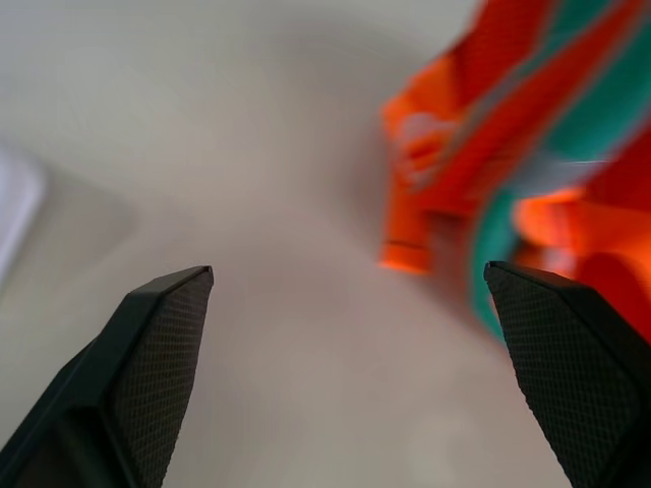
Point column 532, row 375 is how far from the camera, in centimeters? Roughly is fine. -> Maybe 8 centimeters.
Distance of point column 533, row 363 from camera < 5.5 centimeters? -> no
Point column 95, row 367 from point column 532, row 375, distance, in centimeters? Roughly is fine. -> The distance is about 8 centimeters.
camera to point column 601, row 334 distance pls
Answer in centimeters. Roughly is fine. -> I'd estimate 6 centimeters.
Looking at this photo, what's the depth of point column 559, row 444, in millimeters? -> Around 73 millimeters.
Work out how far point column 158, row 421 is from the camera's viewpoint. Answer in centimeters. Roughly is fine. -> That's 7 centimeters.
